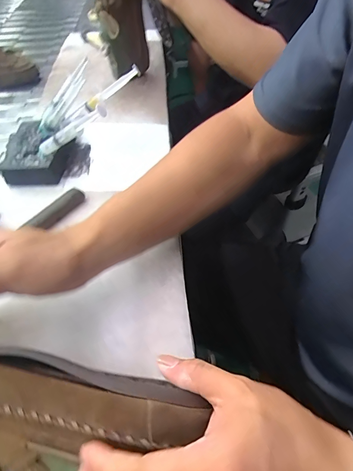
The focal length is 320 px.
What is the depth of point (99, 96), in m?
0.449
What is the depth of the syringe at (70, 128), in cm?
41.7
